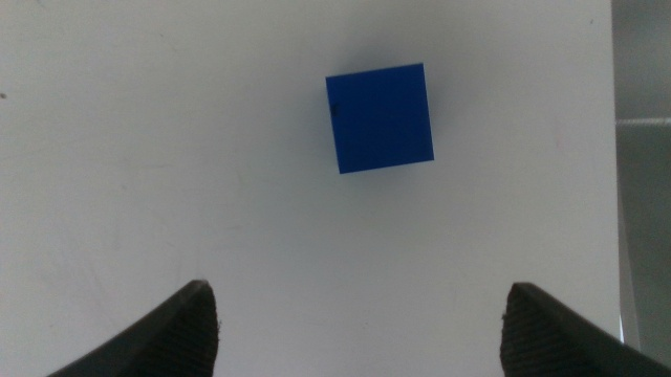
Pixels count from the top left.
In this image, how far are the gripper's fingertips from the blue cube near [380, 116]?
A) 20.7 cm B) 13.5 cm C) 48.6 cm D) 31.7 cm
B
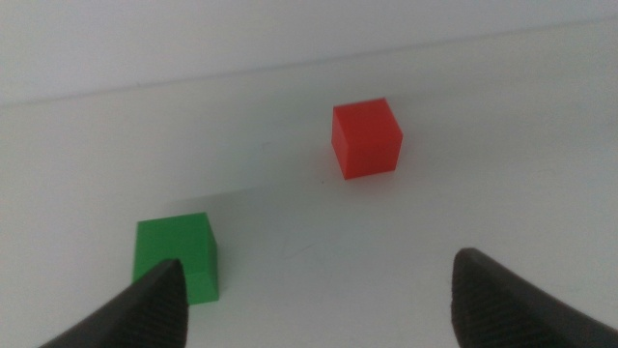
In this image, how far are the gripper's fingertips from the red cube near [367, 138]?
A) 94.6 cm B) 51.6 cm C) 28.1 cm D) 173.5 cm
C
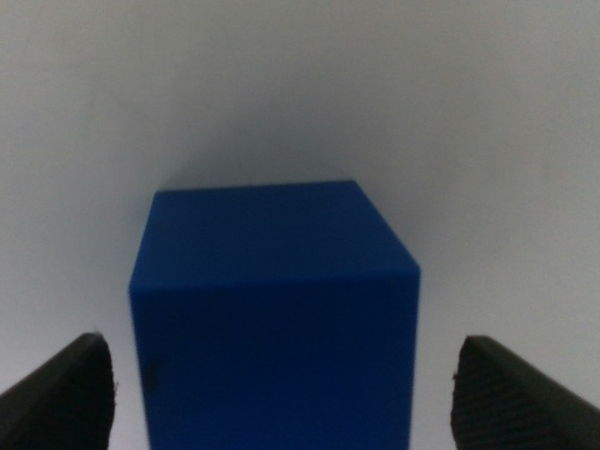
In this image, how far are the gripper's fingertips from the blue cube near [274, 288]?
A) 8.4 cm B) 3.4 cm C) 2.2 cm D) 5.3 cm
B
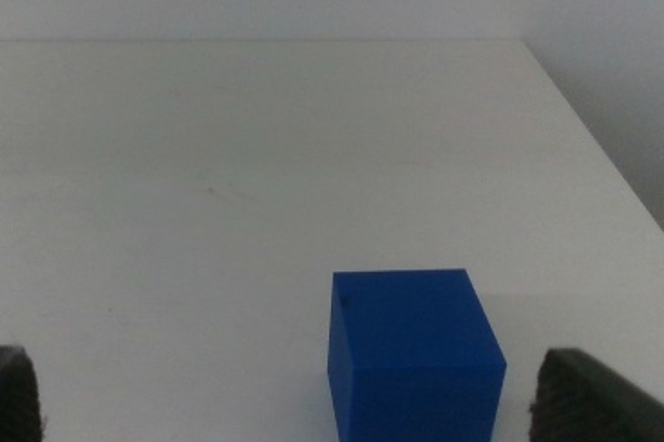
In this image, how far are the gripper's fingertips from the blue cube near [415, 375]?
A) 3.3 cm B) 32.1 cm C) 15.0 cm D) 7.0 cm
C
